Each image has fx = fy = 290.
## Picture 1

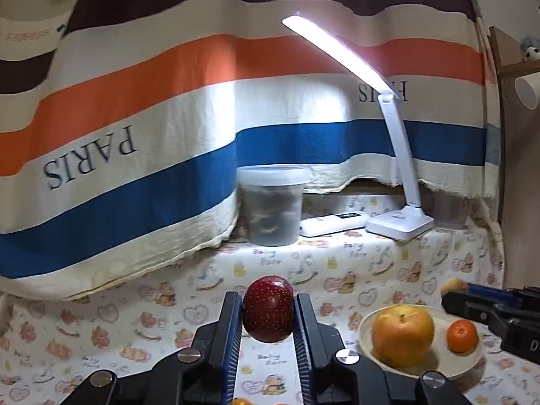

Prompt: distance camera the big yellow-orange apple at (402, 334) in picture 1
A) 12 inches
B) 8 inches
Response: A

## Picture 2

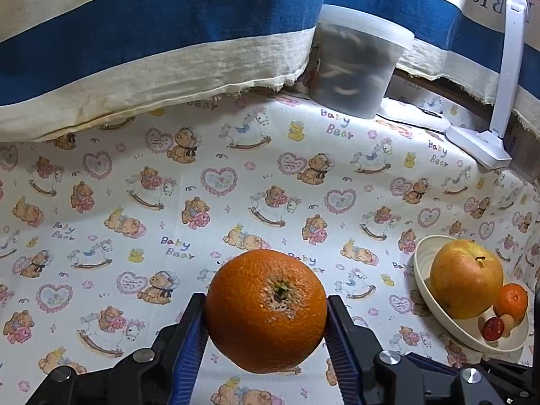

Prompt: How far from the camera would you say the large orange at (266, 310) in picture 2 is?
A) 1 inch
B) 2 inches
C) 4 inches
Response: C

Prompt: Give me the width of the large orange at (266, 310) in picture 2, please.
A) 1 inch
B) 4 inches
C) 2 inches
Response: C

